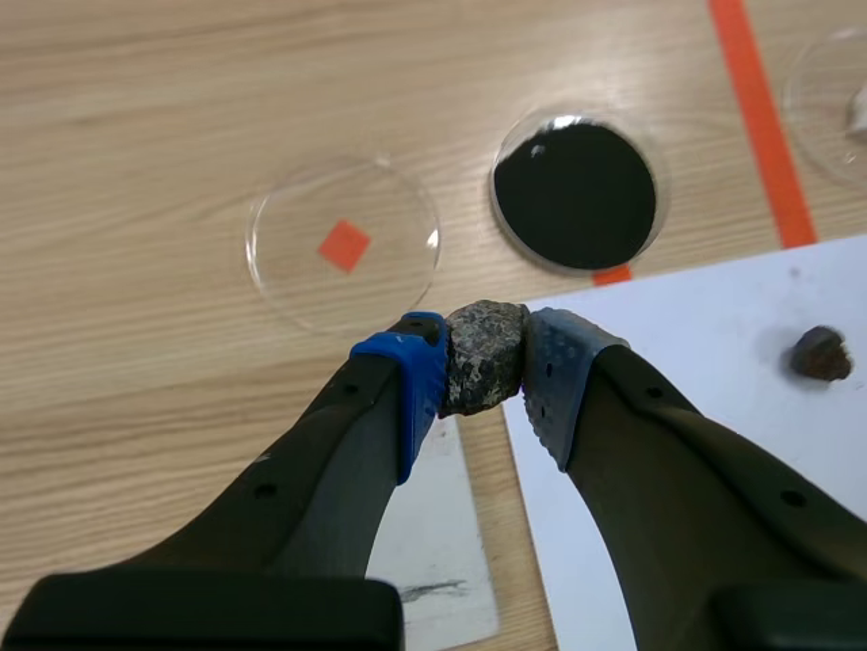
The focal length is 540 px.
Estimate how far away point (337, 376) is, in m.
0.109
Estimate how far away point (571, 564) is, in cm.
23.4
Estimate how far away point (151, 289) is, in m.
0.243
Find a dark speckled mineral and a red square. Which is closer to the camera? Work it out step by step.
Dark speckled mineral: pixel (487, 356), depth ≈ 13.6 cm
Red square: pixel (344, 243), depth ≈ 25.2 cm
Compare the depths: 13.6 < 25.2
Closer: dark speckled mineral
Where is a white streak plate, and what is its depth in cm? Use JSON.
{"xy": [438, 522], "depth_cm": 22.3}
